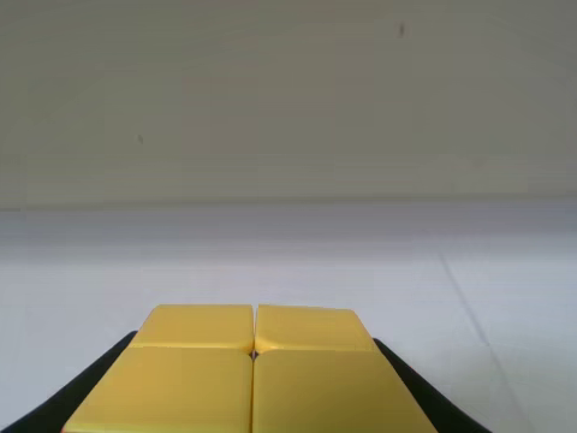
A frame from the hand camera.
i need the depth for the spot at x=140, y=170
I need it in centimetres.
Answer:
23.9 centimeters
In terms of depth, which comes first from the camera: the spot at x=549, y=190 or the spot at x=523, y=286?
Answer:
the spot at x=523, y=286
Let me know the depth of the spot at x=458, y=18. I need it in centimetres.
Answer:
20.8 centimeters
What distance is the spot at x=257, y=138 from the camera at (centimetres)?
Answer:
23.4 centimeters
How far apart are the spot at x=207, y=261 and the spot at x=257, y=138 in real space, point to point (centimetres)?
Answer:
7.9 centimeters
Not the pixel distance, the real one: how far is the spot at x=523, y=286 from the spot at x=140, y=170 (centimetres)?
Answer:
21.6 centimeters
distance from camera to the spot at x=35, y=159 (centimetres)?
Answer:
23.0 centimeters
